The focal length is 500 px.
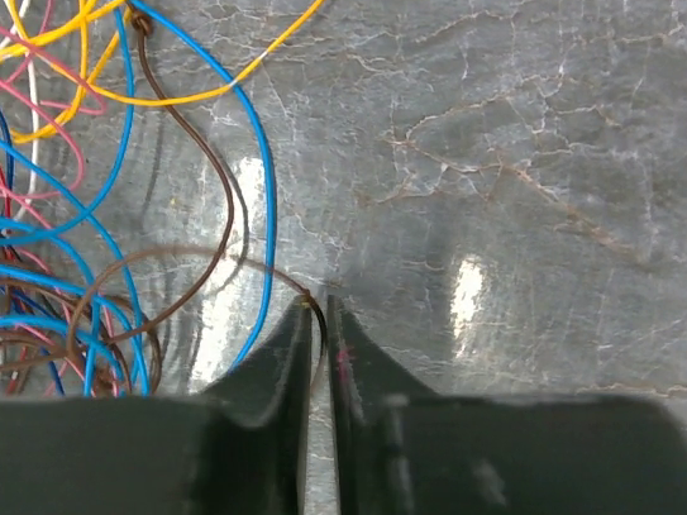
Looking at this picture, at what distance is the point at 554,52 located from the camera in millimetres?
144

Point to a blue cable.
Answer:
(271,190)

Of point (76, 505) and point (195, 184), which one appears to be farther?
point (195, 184)

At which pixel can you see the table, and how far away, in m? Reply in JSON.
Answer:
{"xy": [533, 124], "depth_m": 0.147}

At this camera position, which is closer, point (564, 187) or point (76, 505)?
point (76, 505)

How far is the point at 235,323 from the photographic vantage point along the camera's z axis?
0.538 feet

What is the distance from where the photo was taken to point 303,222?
0.158m

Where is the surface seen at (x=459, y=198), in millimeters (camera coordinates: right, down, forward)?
(35, -18, 152)

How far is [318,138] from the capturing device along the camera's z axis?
15.5 cm

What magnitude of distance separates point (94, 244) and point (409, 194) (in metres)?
0.106

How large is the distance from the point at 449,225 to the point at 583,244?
0.130 feet

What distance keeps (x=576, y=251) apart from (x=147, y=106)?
14.3 cm

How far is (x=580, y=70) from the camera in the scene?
0.144 metres

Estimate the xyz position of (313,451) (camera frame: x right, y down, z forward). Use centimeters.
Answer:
(-1.0, 6.4, 16.6)

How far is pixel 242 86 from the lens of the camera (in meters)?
0.155

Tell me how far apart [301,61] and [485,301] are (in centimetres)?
9.4

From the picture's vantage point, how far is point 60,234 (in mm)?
163

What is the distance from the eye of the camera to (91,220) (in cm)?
15.5

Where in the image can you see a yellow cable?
(196, 99)
